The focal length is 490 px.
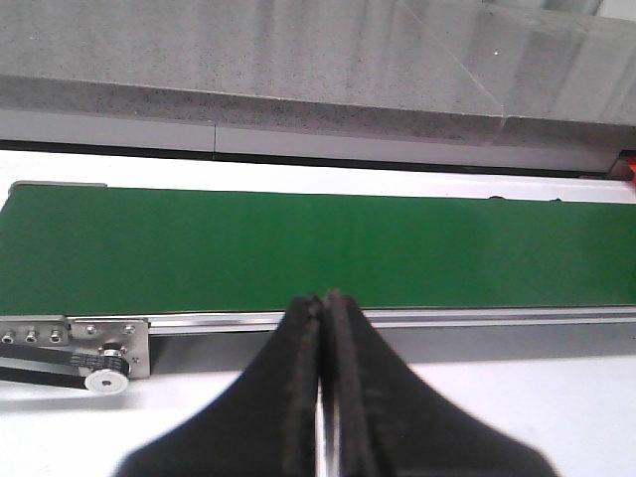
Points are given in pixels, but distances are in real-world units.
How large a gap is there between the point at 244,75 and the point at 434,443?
610 millimetres

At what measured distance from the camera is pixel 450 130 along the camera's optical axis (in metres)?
0.642

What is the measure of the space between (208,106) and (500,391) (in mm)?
431

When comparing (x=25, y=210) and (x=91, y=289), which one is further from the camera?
(x=25, y=210)

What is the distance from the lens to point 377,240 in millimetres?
441

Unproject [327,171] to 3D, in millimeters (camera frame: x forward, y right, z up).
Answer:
(652, 12, 60)

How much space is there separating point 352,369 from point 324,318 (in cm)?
3.0

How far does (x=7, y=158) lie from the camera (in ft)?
1.869

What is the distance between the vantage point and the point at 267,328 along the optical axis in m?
0.367

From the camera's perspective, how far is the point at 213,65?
0.632 meters

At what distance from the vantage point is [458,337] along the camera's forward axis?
0.458 metres

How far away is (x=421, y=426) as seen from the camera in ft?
0.211

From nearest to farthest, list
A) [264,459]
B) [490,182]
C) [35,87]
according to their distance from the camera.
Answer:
[264,459]
[35,87]
[490,182]

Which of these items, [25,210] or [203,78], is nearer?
[25,210]

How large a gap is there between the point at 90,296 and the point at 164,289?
0.162 feet

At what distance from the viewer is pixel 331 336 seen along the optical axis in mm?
102

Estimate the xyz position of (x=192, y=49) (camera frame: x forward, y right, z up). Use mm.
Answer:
(665, -172, 227)

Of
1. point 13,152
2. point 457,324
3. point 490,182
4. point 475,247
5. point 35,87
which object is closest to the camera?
point 457,324

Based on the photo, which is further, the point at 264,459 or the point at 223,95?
the point at 223,95

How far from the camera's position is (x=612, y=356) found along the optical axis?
466mm

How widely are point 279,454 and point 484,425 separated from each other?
27mm

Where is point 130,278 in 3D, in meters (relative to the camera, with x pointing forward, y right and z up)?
(0.366, -0.141, -0.046)

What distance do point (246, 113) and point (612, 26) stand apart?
1020 mm
